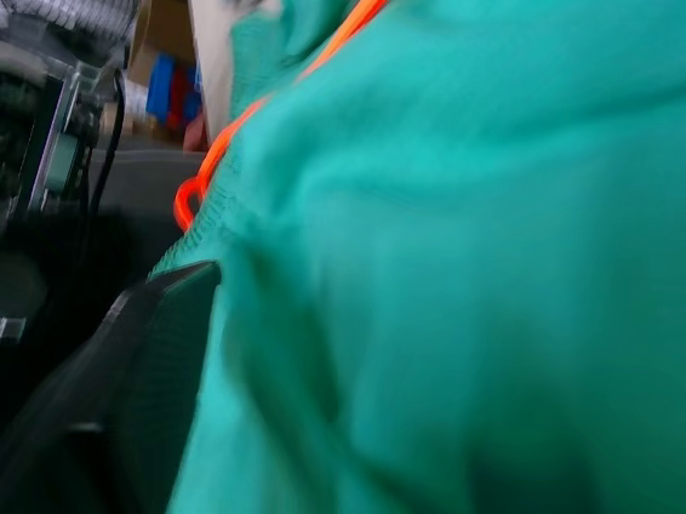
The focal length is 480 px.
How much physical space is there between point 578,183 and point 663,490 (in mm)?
60

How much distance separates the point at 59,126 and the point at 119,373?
0.131 meters

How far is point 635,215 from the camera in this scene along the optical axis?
0.094 metres

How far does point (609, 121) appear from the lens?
9.9 centimetres

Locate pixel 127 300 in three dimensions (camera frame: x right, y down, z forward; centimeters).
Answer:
(-3.6, 0.7, 7.9)

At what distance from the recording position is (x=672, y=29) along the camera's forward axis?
0.094 metres

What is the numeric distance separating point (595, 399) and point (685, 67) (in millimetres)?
68

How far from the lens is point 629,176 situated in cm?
9.6

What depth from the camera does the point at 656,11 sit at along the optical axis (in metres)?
0.097

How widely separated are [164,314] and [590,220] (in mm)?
84

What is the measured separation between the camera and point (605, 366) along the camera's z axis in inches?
3.69

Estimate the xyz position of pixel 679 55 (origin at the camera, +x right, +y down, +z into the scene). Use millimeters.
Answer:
(67, -40, 93)

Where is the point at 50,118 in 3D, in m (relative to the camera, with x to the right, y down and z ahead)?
(-0.099, -0.047, 0.157)

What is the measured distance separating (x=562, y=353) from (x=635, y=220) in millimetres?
30

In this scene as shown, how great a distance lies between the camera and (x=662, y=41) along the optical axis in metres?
0.095

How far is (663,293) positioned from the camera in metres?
0.090

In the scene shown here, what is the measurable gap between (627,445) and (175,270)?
9.3 centimetres

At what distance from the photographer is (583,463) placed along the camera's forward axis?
97mm
